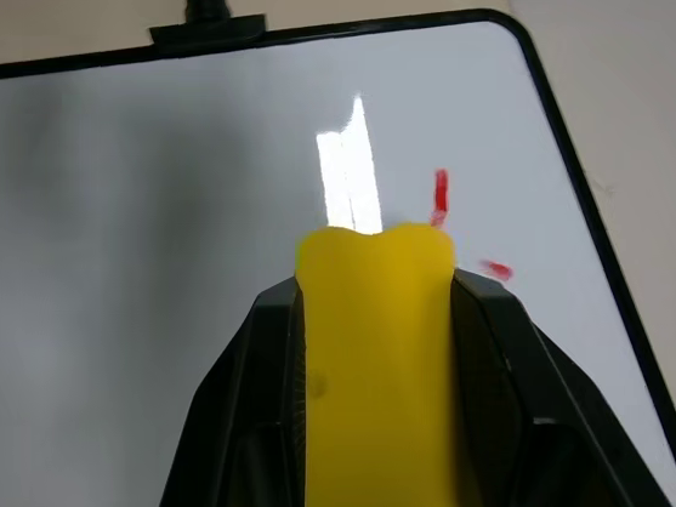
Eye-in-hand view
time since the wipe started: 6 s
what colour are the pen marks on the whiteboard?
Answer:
Red
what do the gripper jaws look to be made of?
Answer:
They look like they're made of plastic.
please estimate depth for the spot at x=518, y=432
Answer in centimeters. A rough figure will do.
Answer:
Roughly 6 cm
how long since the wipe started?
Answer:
It's been 6 s since the wipe started.
Give me the range from the camera to the eraser at x=376, y=359. Answer in centimeters. A rough figure will do.
Answer:
Roughly 9 cm
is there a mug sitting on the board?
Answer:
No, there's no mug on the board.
What depth does the camera see the spot at x=436, y=258 at? Answer in centimeters. A rough figure will do.
Answer:
Roughly 10 cm
